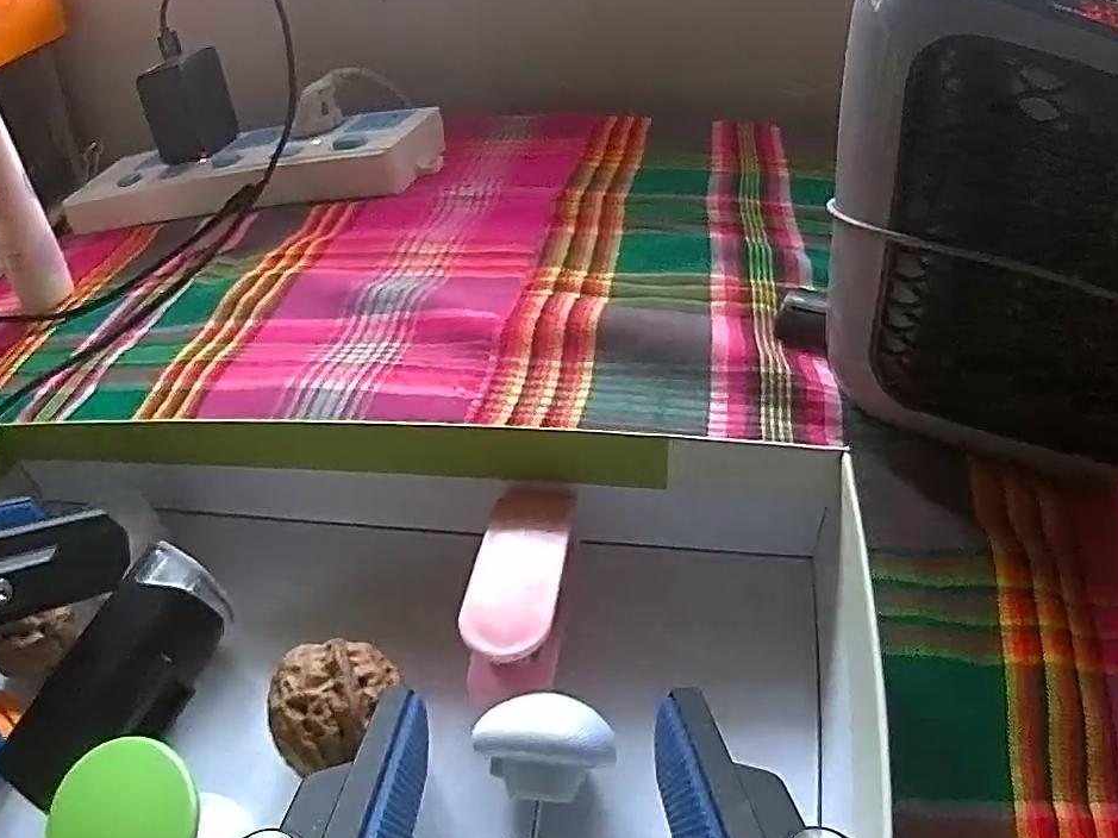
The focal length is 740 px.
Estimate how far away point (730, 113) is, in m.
0.413
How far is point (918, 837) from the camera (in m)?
0.120
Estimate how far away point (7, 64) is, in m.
0.358
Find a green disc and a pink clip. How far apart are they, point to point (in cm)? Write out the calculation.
Green disc: pixel (125, 808), depth ≈ 10.7 cm
Pink clip: pixel (510, 616), depth ≈ 13.5 cm
Gap in the image plane ≈ 7.4 cm
Depth gap = 13.5 - 10.7 = 2.8 cm
Straight-line distance = sqrt(gap in the image plane^2 + depth gap^2) = sqrt(7.4^2 + 2.8^2) = 7.9 cm
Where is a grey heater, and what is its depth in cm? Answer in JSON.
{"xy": [1051, 158], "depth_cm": 11.6}
